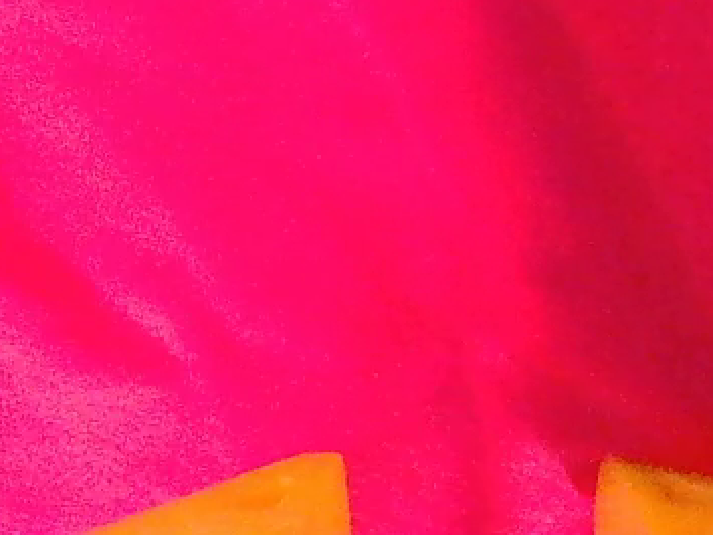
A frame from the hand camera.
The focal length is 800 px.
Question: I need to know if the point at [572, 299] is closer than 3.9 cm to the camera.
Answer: no

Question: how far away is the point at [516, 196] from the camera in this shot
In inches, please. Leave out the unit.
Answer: 3.3

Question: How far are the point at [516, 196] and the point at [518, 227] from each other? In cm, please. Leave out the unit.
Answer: 0.4

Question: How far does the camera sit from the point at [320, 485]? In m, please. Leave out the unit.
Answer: 0.085

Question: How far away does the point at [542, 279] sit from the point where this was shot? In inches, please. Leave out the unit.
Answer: 3.5

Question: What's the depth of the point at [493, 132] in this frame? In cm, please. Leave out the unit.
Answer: 8.2

